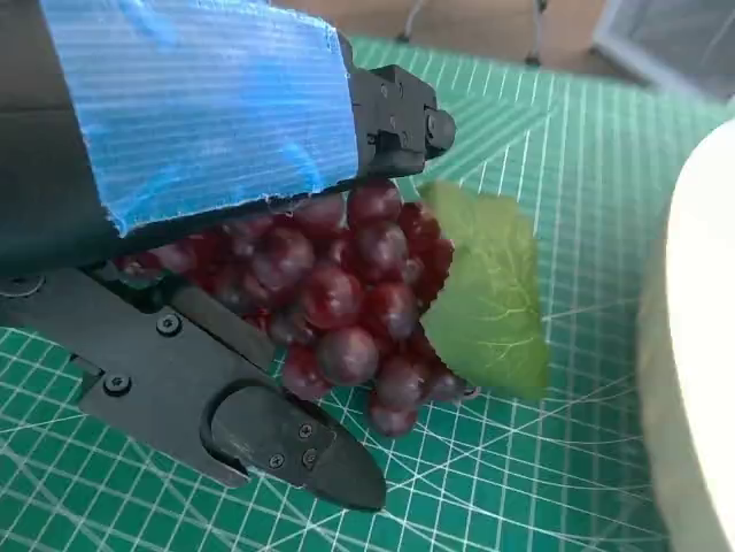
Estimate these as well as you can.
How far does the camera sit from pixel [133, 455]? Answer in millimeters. Looks like 147 millimeters.
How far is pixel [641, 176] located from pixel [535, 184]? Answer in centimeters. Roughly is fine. I get 6 centimeters.
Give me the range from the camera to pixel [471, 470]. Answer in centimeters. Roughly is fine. That's 15 centimeters.
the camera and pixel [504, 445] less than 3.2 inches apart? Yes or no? No
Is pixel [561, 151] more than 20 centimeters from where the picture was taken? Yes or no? Yes
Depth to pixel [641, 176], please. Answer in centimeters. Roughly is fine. Depth: 24 centimeters.
